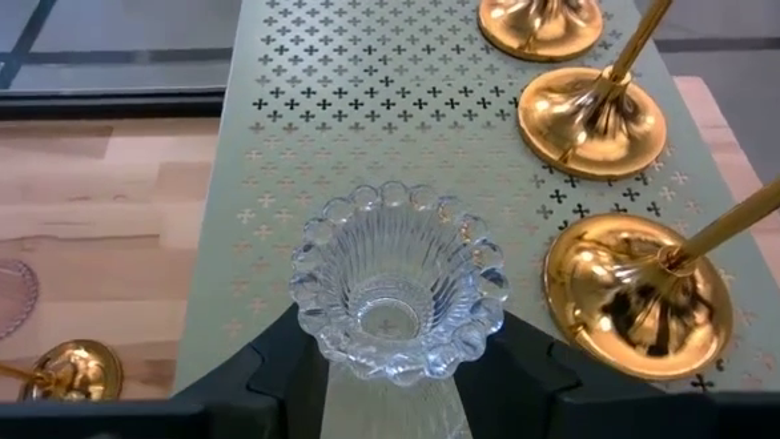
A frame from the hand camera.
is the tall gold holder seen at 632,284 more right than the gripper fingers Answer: yes
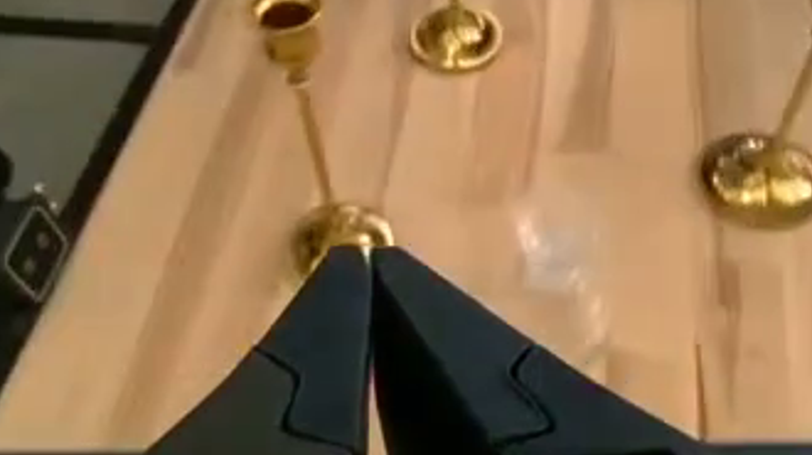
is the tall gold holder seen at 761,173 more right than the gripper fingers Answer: yes
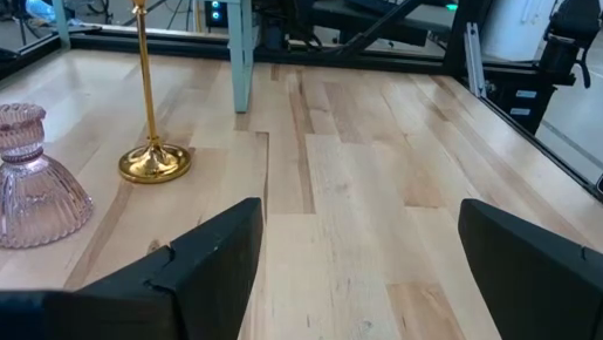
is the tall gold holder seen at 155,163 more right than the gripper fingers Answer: no
